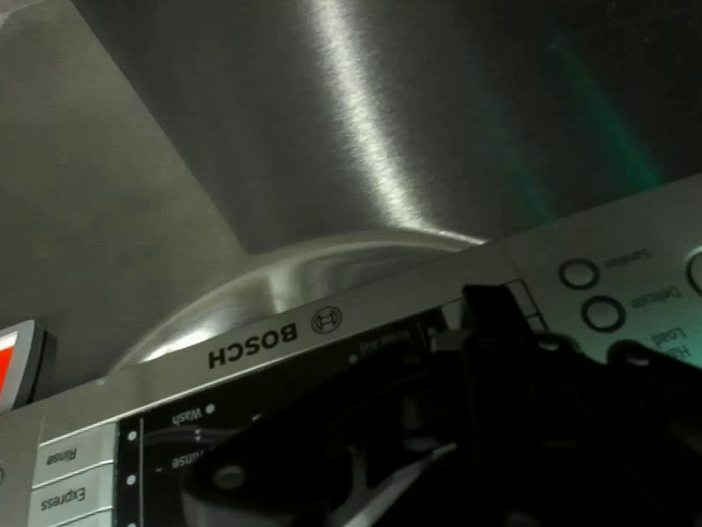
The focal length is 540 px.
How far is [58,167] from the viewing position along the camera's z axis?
37.7 cm

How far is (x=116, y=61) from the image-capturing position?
1.604 feet

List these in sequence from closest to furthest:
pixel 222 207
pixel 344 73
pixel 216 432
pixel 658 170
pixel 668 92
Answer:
pixel 216 432 < pixel 658 170 < pixel 668 92 < pixel 222 207 < pixel 344 73

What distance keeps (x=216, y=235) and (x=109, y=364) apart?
7.8 centimetres

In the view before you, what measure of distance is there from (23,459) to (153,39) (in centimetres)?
41.4

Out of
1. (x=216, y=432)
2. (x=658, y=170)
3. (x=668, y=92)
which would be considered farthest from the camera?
(x=668, y=92)

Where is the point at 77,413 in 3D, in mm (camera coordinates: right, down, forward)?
(-98, 54, 200)

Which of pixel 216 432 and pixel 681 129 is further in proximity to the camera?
pixel 681 129

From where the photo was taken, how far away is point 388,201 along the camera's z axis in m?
0.254

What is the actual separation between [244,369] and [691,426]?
0.448 feet

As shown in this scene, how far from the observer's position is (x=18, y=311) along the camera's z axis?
281 millimetres

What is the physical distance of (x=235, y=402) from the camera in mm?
185

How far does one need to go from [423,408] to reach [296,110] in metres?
0.255

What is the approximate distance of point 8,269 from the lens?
0.310m

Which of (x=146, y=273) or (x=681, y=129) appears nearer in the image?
(x=681, y=129)

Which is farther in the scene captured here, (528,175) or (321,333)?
(528,175)

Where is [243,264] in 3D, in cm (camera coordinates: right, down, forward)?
(-5.0, 0.0, 25.5)

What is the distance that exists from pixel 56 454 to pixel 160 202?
0.512 ft

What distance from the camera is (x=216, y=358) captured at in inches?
7.74

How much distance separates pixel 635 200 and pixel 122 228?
0.257 metres

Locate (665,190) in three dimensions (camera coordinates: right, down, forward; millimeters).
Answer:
(114, -26, 188)

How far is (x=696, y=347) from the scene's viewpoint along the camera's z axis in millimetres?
154

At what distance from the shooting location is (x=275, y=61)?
393 millimetres
